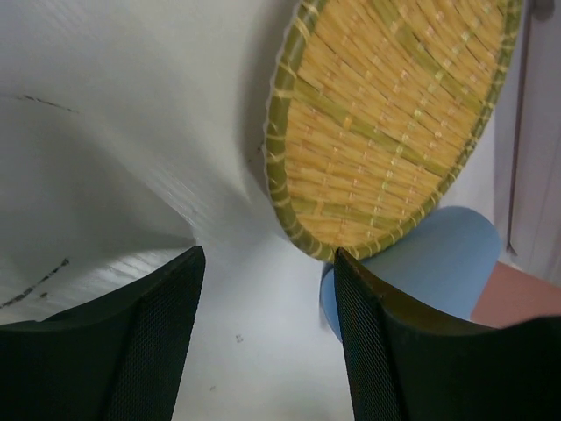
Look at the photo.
Between the surface at (437,296) and the surface at (295,42), the one lying at greater depth is the surface at (437,296).
The depth of the surface at (425,14) is 0.159 m.
Between the surface at (295,42) and the surface at (244,160), the distance is 0.053 m.
Along the camera's viewing axis, the surface at (546,150) is 0.307 m out.
The surface at (244,160) lies at roughly 0.147 m from the camera.
